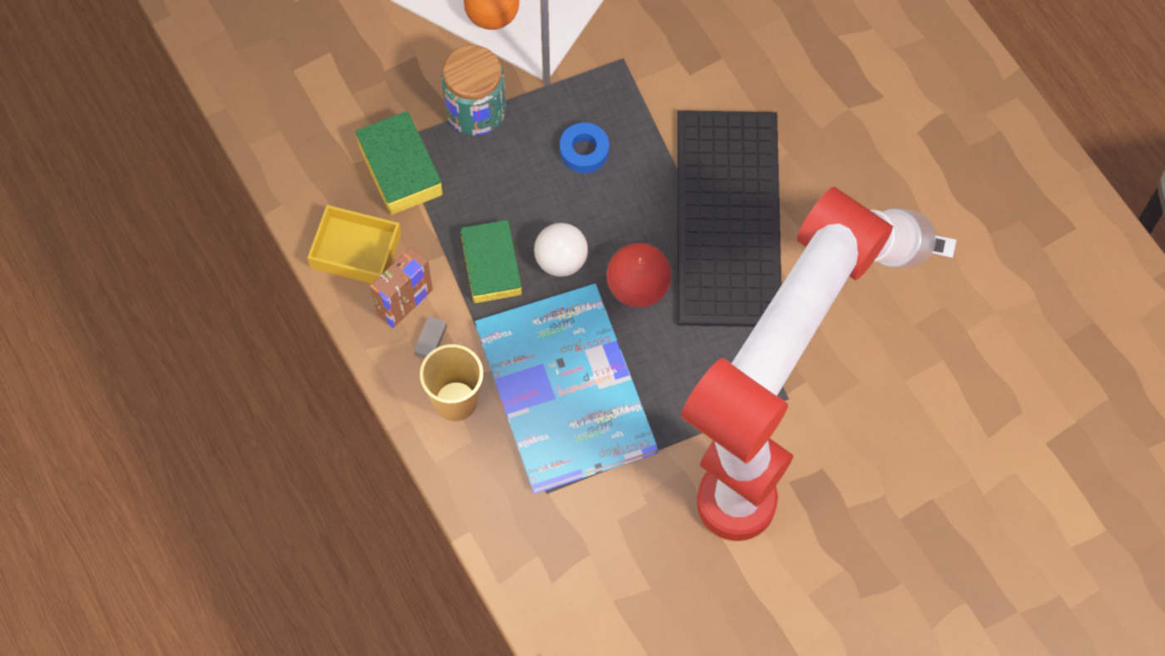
Operator: camera to the sponge at <399, 162> distance pls
Give it in metres.
Robot: ~2.47 metres.
Operator: The cup at <452, 380>: more than 5 metres from the lens or not?
Robot: No.
Operator: Estimate the true distance between the cup at <452, 380> and the surface at <459, 66>. Give it in metres.
Robot: ~0.40 metres.
Operator: Estimate the distance between the camera and the surface at <471, 359>. Give it in metres.
Robot: ~2.33 metres.
Operator: I'd like the distance from the camera to the surface at <369, 219>. Give it in metres.
Robot: ~2.46 metres.
